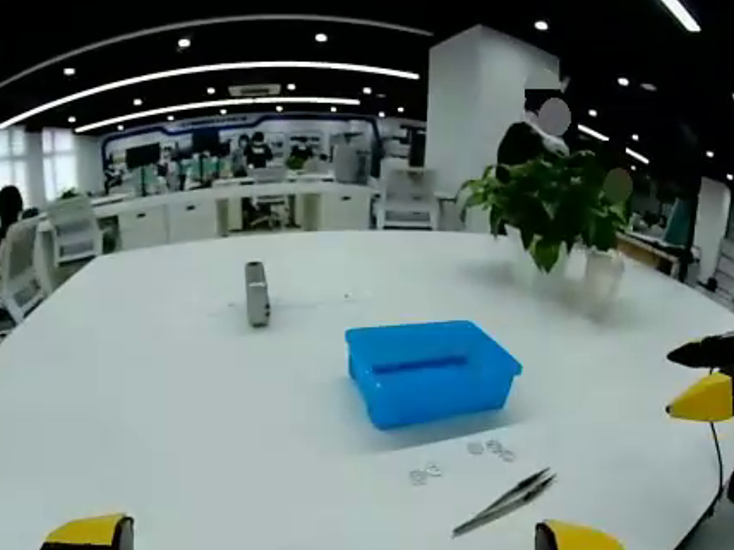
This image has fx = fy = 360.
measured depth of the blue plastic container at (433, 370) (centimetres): 42
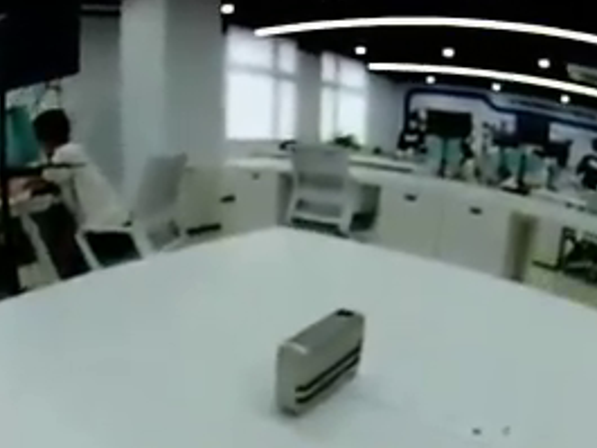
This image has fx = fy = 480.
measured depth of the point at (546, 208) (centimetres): 258
